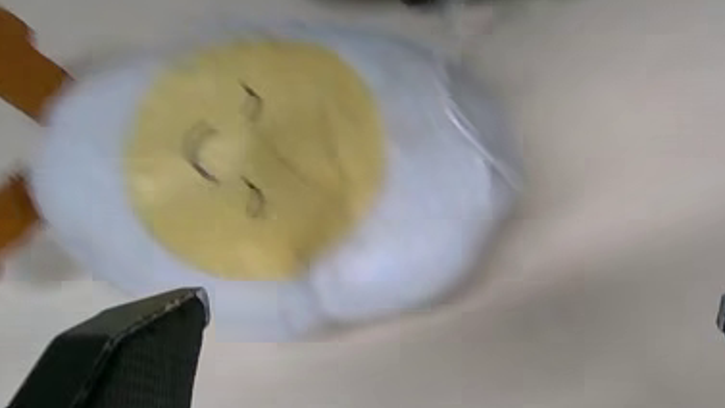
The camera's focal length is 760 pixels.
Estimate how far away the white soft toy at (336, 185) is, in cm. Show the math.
True size ≈ 10.2 cm
Edge pixels: (33, 162), (514, 200)
Apparent size = √((514 - 33)² + (200 - 162)²) = 482 px
Distance = focal length · true size / apparent size = 760 · 10.2 / 482 = 16.1 cm
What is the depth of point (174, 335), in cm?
9.2
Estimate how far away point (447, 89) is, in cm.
15.8
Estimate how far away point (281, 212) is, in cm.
14.6
